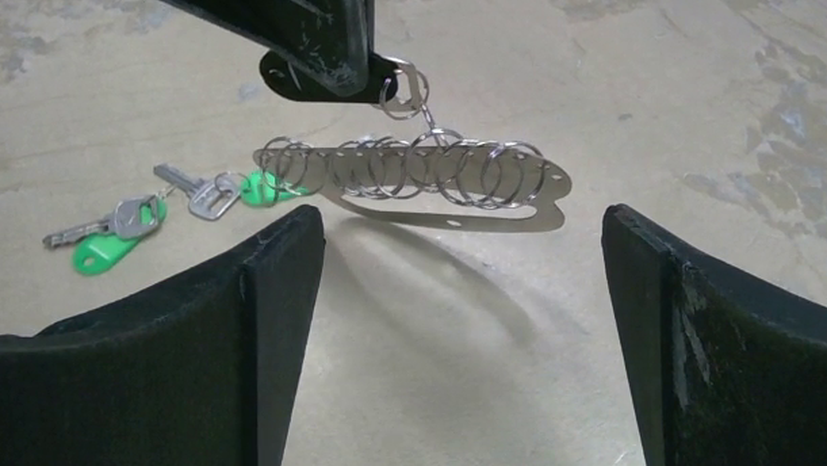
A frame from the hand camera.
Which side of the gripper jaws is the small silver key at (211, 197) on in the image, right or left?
Left

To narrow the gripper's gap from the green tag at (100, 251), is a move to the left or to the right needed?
Left

